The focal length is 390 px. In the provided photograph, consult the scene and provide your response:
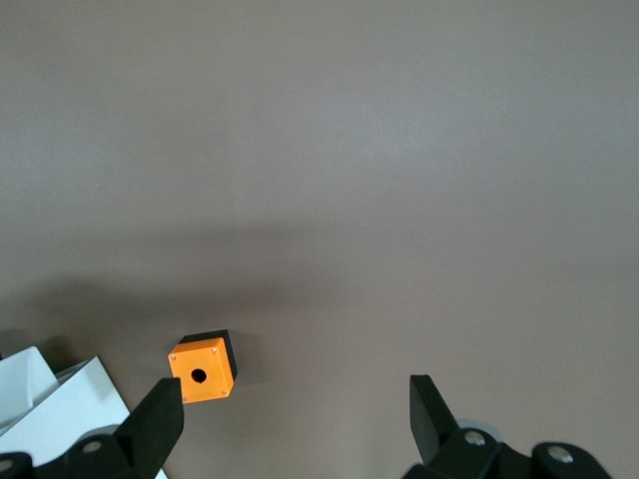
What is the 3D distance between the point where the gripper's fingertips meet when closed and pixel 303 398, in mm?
492

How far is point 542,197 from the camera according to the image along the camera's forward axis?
559mm

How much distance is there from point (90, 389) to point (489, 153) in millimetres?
668

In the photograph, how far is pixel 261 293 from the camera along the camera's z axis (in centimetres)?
58.6

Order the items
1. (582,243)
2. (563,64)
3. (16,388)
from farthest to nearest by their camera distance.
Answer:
1. (582,243)
2. (563,64)
3. (16,388)

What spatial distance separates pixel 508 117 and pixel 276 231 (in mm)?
367

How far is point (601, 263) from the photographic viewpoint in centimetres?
57.7

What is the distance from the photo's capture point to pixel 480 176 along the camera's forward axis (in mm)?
554

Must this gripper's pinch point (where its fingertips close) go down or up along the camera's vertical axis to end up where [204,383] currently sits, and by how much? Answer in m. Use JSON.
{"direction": "down", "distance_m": 0.142}

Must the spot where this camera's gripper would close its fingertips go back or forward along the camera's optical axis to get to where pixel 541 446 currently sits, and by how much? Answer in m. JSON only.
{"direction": "back", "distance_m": 0.067}

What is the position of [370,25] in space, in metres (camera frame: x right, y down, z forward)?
(0.066, -0.291, 0.517)

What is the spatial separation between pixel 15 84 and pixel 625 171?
0.87 metres

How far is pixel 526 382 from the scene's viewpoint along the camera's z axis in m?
0.61

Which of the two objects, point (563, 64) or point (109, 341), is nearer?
point (563, 64)

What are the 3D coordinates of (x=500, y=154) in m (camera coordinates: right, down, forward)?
(0.255, -0.124, 0.548)

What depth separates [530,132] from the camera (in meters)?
0.54

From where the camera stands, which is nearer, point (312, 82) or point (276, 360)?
point (312, 82)

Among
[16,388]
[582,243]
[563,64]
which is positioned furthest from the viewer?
[582,243]

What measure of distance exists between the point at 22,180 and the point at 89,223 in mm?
111

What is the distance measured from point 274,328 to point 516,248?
1.263 feet

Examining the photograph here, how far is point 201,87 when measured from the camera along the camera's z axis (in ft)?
1.75

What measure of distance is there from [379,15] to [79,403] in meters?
0.67

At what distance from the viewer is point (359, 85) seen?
1.744 ft

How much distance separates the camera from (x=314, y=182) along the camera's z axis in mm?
556

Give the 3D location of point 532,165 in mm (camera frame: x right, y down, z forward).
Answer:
(303, -109, 551)

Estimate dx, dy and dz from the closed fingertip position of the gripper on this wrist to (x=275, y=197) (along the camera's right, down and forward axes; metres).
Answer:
(-0.057, -0.123, 0.397)

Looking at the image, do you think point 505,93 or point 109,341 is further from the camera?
point 109,341
